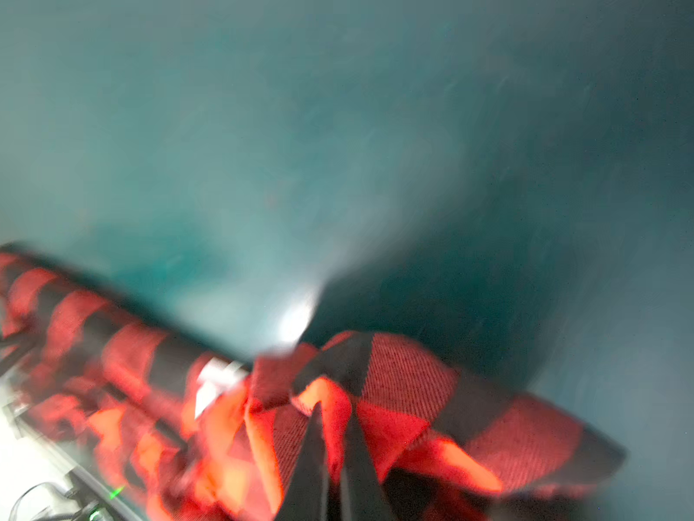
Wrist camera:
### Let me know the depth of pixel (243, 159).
15.2 centimeters

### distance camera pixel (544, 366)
12.7 centimeters

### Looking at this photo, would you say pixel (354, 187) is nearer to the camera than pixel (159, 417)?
yes

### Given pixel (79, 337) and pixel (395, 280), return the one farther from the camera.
pixel (79, 337)

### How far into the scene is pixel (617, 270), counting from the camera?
10.8 centimeters

